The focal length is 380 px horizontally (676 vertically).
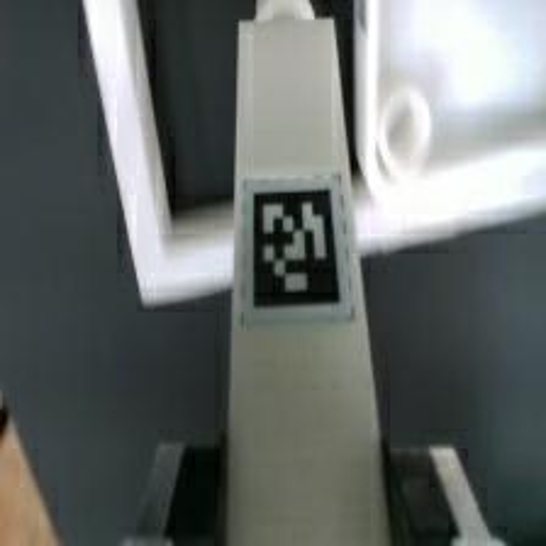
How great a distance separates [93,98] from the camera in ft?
0.869

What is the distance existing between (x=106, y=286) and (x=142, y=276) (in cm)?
5.6

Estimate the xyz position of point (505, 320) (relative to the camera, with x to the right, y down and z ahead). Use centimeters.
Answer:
(20.0, 2.5, 33.8)

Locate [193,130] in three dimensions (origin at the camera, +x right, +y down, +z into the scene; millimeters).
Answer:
(-59, -55, 273)

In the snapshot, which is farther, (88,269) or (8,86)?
(88,269)

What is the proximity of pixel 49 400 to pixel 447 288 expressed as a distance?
0.345 m

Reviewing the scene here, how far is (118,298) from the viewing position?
311 mm

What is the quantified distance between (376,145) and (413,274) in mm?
92

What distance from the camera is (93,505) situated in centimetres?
37.7

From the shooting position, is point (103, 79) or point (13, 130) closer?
point (103, 79)

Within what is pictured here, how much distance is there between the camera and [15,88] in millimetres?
260

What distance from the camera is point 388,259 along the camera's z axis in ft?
1.025

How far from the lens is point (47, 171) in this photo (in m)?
0.278

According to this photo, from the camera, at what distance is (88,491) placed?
0.370 meters

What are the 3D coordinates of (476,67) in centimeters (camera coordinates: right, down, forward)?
(13.9, -7.9, 26.9)

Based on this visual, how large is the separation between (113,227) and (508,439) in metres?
0.380

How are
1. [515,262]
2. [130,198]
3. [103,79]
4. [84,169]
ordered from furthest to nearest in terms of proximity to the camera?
[515,262] → [84,169] → [130,198] → [103,79]

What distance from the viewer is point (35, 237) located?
0.292 metres

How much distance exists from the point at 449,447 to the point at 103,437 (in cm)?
32.8

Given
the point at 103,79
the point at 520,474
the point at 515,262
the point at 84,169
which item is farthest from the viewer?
the point at 520,474

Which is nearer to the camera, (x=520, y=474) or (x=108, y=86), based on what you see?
(x=108, y=86)

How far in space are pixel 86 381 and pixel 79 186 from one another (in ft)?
0.341

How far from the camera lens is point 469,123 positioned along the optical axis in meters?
0.280
